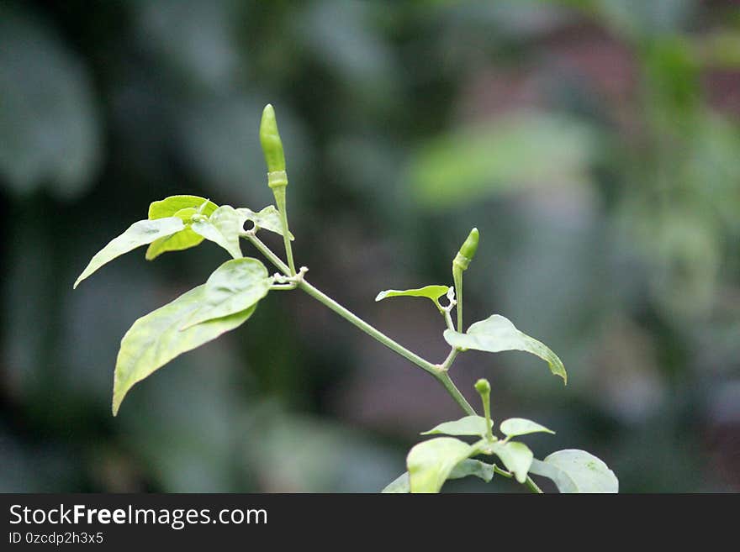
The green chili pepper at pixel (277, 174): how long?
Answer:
around 46 mm
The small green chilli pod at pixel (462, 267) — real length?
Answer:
around 27 mm
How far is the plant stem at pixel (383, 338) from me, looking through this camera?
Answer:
around 362 mm
